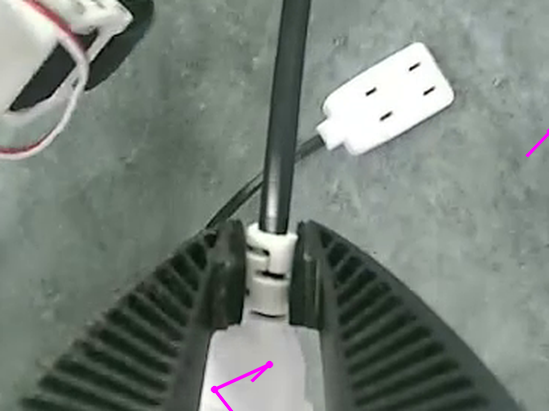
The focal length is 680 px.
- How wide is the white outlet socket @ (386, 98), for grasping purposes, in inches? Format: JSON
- {"answer_in": 1.2}
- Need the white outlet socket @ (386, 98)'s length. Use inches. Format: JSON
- {"answer_in": 2.3}
